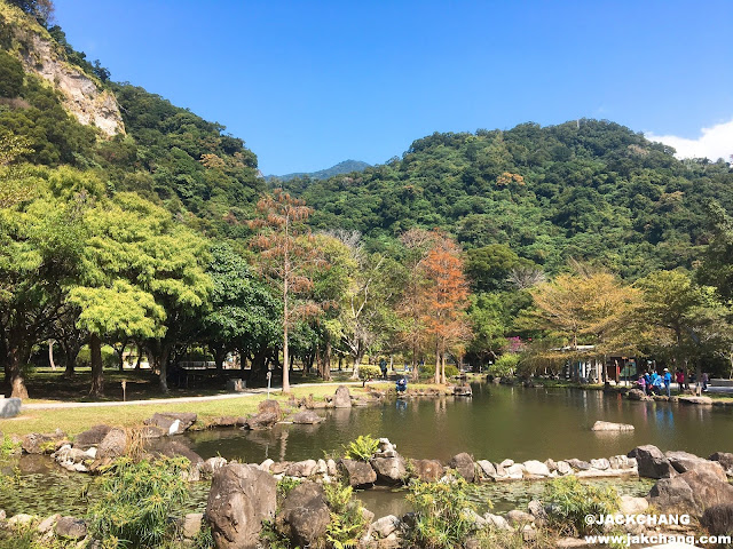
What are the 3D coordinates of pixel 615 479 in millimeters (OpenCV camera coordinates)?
(5141, 4243, 10094)

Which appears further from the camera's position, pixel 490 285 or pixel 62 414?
pixel 490 285

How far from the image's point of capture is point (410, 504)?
8.28 m

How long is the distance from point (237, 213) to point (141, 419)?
53.7 m

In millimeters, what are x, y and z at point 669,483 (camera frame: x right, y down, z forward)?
(4788, 3304, 7730)

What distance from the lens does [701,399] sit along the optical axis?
79.8 feet

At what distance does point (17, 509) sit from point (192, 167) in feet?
241

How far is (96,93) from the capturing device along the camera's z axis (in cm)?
7756

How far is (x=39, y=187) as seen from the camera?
1995 cm

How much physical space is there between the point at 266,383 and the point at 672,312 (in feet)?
82.5

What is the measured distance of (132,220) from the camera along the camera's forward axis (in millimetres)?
20250

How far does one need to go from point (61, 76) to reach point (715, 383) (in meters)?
86.1

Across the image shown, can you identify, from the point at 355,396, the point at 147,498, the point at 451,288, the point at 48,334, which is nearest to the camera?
the point at 147,498

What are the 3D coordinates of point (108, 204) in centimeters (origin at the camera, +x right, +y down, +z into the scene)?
(-1243, -339, 2353)

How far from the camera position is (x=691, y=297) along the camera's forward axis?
91.8 ft

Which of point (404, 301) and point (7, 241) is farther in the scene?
point (404, 301)

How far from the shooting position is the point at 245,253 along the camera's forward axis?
31.1 metres

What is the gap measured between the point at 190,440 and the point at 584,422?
45.1 ft

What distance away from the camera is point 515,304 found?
55.3m

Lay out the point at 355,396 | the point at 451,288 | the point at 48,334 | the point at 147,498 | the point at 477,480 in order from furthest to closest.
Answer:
1. the point at 451,288
2. the point at 355,396
3. the point at 48,334
4. the point at 477,480
5. the point at 147,498

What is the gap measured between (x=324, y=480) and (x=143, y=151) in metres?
74.7

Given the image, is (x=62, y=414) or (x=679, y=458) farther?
(x=62, y=414)

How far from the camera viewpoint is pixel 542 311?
40094mm
